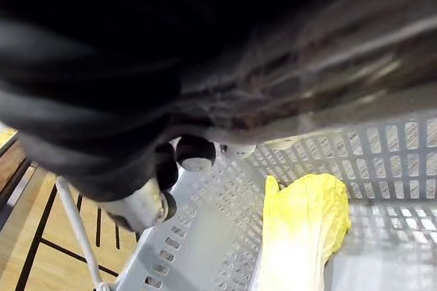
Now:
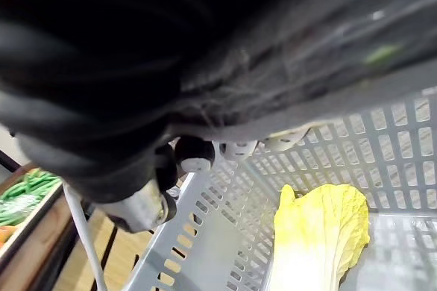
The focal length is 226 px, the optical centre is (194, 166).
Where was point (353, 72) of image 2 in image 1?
on the gripper
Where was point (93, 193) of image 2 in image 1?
on the gripper
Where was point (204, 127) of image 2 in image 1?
on the gripper
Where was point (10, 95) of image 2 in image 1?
on the gripper
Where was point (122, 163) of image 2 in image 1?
on the gripper
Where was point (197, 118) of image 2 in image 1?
on the gripper
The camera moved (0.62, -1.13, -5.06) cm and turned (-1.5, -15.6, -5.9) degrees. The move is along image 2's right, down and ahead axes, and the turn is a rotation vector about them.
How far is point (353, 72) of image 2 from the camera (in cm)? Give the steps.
Match in image 1: it moves with the camera, so can't triangulate
Depth ≈ 5.0 cm
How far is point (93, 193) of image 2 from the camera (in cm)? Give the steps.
Match in image 1: it moves with the camera, so can't triangulate
Depth ≈ 7.3 cm
